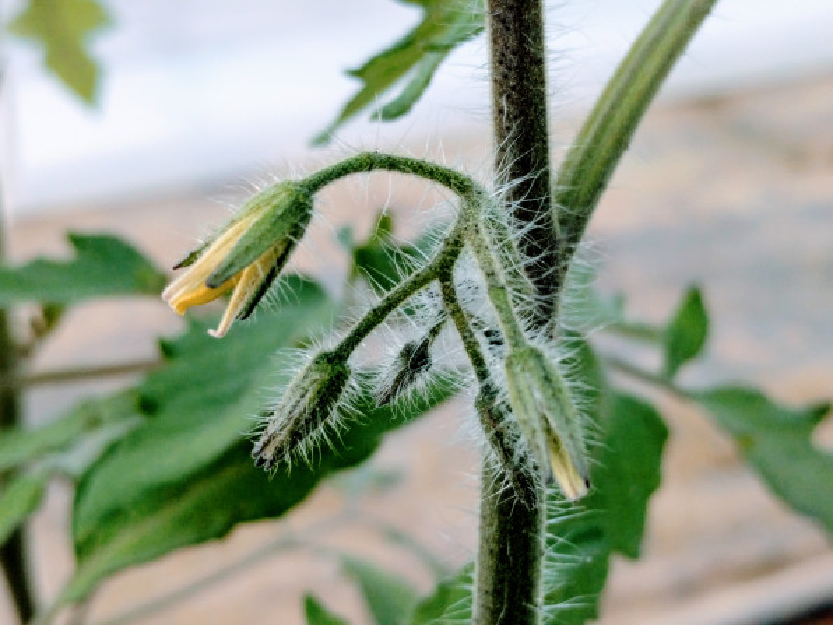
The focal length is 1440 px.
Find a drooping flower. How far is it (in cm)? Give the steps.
Position in the image: (243, 255)
Opposite edges: (183, 313), (306, 192)
Apparent size = sqrt((306 - 183)^2 + (313 - 192)^2) = 173 px
Real size: about 1.5 cm
Distance = focal length * real size / apparent size = 1440 * 1.5 / 173 = 12.5 cm
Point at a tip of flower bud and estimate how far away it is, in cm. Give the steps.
Position in the image: (302, 410)
Opposite edges: (260, 466), (341, 358)
Apparent size = sqrt((341 - 260)^2 + (466 - 358)^2) = 135 px
Real size: about 1.2 cm
Distance = focal length * real size / apparent size = 1440 * 1.2 / 135 = 12.8 cm
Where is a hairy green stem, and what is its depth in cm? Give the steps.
Position in the image: (392, 165)
Opposite edges: (301, 181), (481, 188)
Apparent size = sqrt((481 - 301)^2 + (188 - 181)^2) = 180 px
Real size: about 1.6 cm
Distance = focal length * real size / apparent size = 1440 * 1.6 / 180 = 12.8 cm
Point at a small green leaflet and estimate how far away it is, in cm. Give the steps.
Position in the image: (211, 443)
Opposite edges: (60, 597), (331, 315)
Apparent size = sqrt((331 - 60)^2 + (597 - 315)^2) = 391 px
Real size: about 4.9 cm
Distance = focal length * real size / apparent size = 1440 * 4.9 / 391 = 18.0 cm
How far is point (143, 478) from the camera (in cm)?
17.3
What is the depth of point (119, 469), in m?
0.177
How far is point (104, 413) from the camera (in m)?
0.212
